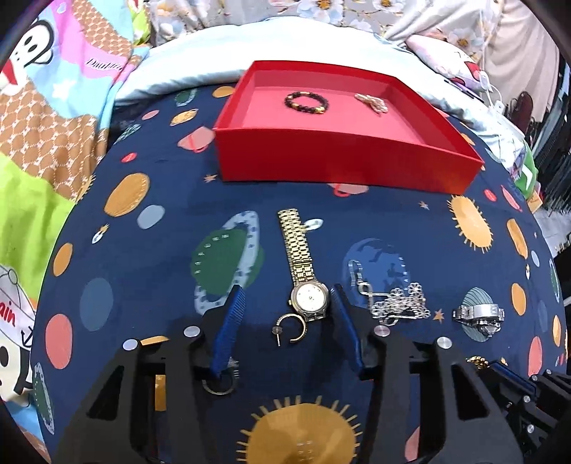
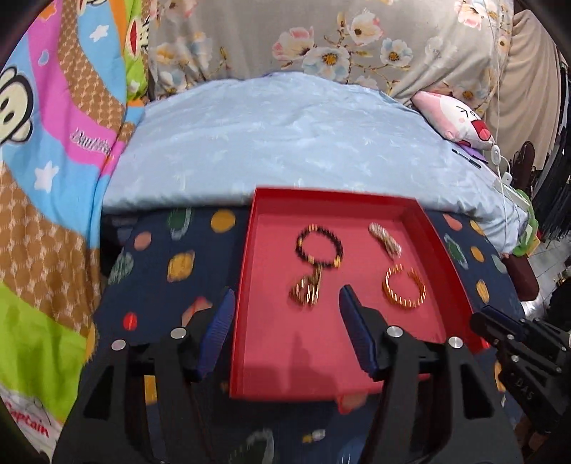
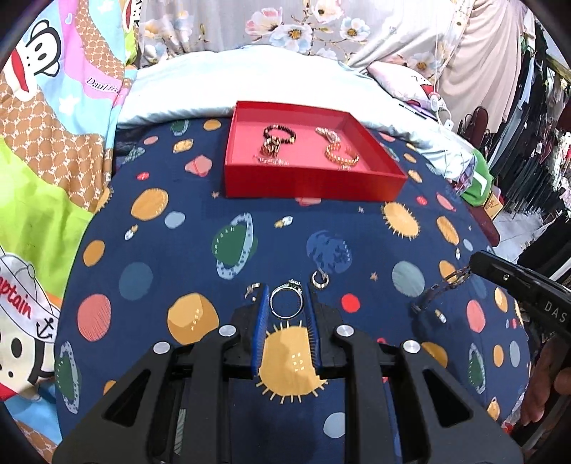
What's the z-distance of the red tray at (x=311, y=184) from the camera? approximately 10.1 inches
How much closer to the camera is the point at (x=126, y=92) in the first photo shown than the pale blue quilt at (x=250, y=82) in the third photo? 9.5 inches
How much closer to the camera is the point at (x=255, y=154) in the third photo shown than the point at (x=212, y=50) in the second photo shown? 13.5 inches
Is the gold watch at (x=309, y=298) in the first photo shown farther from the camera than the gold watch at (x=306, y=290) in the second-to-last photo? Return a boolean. false
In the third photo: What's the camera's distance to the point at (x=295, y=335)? approximately 6.8 inches
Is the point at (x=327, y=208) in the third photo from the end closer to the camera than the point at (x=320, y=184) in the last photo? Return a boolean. true
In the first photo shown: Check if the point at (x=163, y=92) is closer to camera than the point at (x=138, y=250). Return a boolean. false
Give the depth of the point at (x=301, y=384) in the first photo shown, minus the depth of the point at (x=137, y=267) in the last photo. -3.4 inches
